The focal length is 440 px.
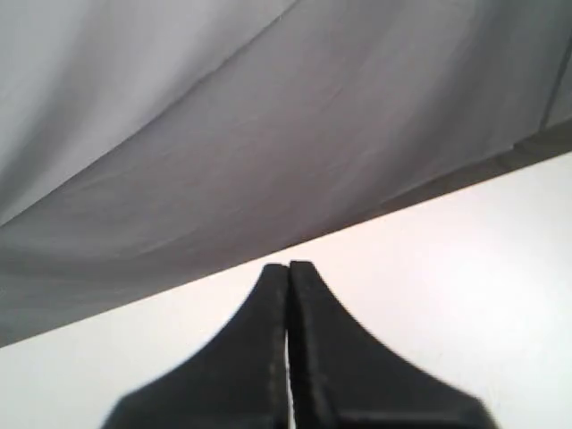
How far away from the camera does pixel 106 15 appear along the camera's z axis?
28.63 inches

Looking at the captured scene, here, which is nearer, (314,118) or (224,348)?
(224,348)

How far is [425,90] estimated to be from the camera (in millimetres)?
1038

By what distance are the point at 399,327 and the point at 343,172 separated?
726mm

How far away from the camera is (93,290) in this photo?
3.821 feet

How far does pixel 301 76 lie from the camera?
92.7cm

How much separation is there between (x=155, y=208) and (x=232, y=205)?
0.618 ft

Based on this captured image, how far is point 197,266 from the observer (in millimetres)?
1218

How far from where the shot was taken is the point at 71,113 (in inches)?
32.43

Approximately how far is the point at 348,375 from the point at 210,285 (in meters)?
0.467

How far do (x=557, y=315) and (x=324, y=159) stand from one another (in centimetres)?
71.8

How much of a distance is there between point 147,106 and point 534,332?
0.733m

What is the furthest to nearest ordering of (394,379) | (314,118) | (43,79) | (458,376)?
1. (314,118)
2. (43,79)
3. (458,376)
4. (394,379)

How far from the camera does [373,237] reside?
0.529 meters

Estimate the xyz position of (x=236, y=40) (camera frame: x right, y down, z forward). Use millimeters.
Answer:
(-90, -288, 826)

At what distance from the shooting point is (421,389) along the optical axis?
64 mm

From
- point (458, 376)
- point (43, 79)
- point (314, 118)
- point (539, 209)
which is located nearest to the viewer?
point (458, 376)

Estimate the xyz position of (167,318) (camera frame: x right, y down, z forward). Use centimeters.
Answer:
(-13.2, 13.9, 49.7)

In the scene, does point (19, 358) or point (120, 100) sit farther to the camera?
point (120, 100)

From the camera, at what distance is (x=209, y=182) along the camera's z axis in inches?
41.18

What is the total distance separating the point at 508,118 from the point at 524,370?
92.9 centimetres

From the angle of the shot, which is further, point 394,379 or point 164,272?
point 164,272

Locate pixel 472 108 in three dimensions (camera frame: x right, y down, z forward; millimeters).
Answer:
(469, -215, 1108)
